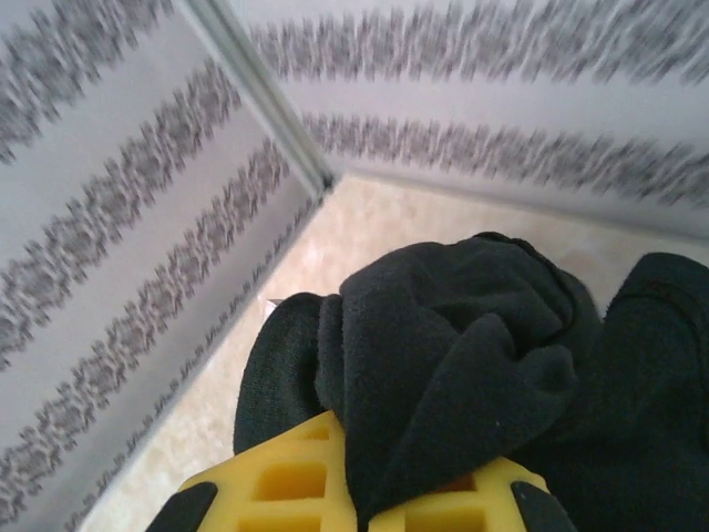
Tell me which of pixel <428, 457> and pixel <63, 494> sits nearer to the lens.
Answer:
Pixel <428, 457> is closer to the camera.
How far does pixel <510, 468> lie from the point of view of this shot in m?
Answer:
That's 0.067 m.
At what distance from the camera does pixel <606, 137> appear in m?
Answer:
Looks like 0.388 m.
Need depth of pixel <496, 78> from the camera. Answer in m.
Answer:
Roughly 0.400 m from the viewpoint.
